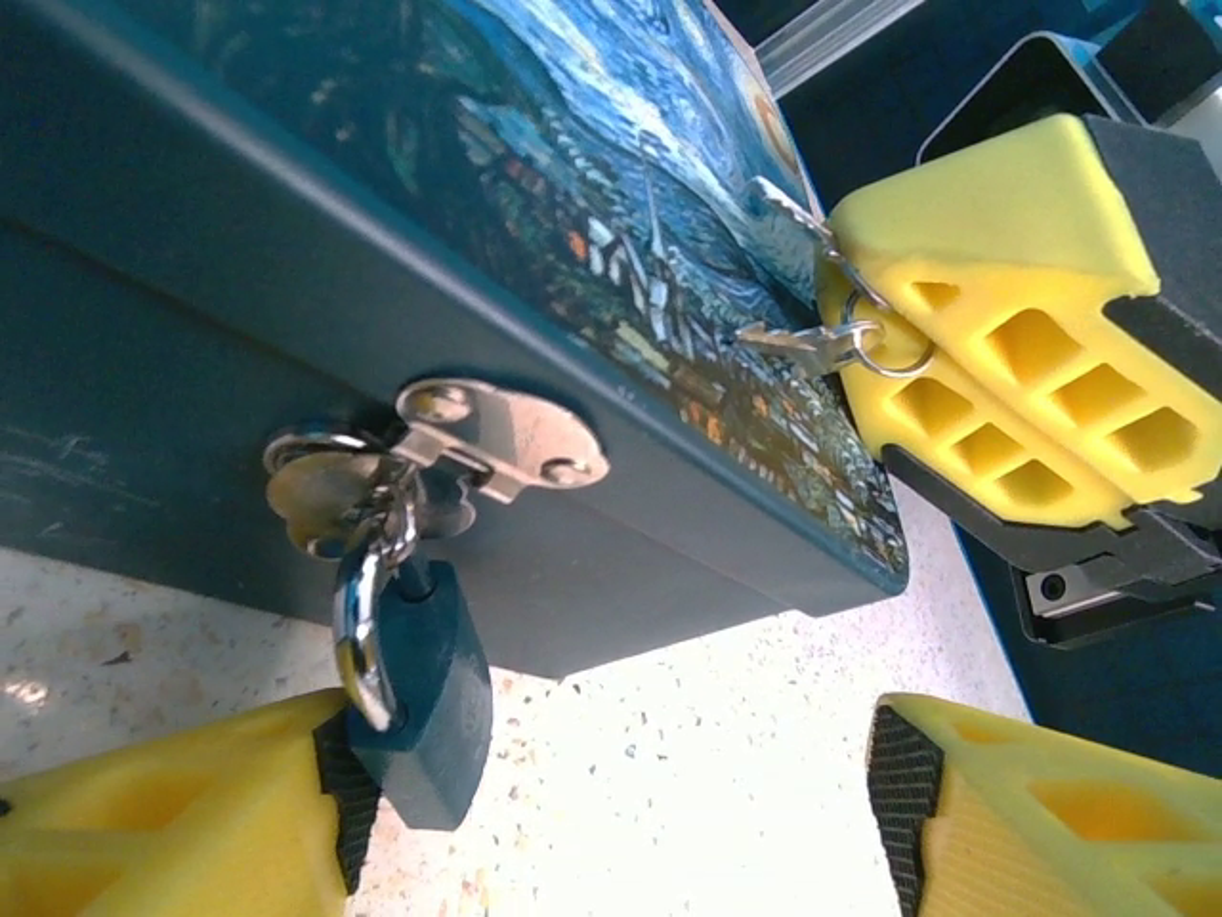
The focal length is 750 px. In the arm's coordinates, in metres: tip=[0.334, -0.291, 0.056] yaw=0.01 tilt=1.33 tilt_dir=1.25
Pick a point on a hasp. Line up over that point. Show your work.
Hasp: at (503, 438)
Spot straight below the gripper: (387, 790)
Gap right in the image ≈ -0.041 m, ignoring height (the point only appears right of the landing spot because of the viewpoint)
Gap up in the image ≈ 0.010 m
Image right, in the arm's axes = (cos(yaw), sin(yaw)) = (cos(0.01), sin(0.01)) = (1.000, 0.010)
Image up, in the arm's axes = (-sin(yaw), cos(yaw)) = (-0.010, 1.000)
Move = gap right · image right + gap up · image up = -0.041 · (1.000, 0.010) + 0.010 · (-0.010, 1.000) = (-0.041, 0.010) m
Goal = tip + move = (0.334, -0.291) + (-0.041, 0.010) = (0.293, -0.281) m
Length of the move = √((-0.041)² + 0.010²) = 0.042 m
Lined up to begin with (within 0.02 m)? 0.042 ≥ 0.02, so no
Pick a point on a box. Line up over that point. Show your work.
Box: at (382, 230)
Spot straight below the gripper: (387, 790)
Gap right in the image ≈ -0.061 m
Gap up in the image ≈ 0.011 m
Image right, in the arm's axes = (cos(yaw), sin(yaw)) = (cos(0.01), sin(0.01)) = (1.000, 0.010)
Image up, in the arm's axes = (-sin(yaw), cos(yaw)) = (-0.010, 1.000)
Move = gap right · image right + gap up · image up = -0.061 · (1.000, 0.010) + 0.011 · (-0.010, 1.000) = (-0.061, 0.010) m
Goal = tip + move = (0.334, -0.291) + (-0.061, 0.010) = (0.273, -0.281) m
Length of the move = √((-0.061)² + 0.010²) = 0.062 m
Lined up to begin with (within 0.02 m)? 0.062 ≥ 0.02, so no
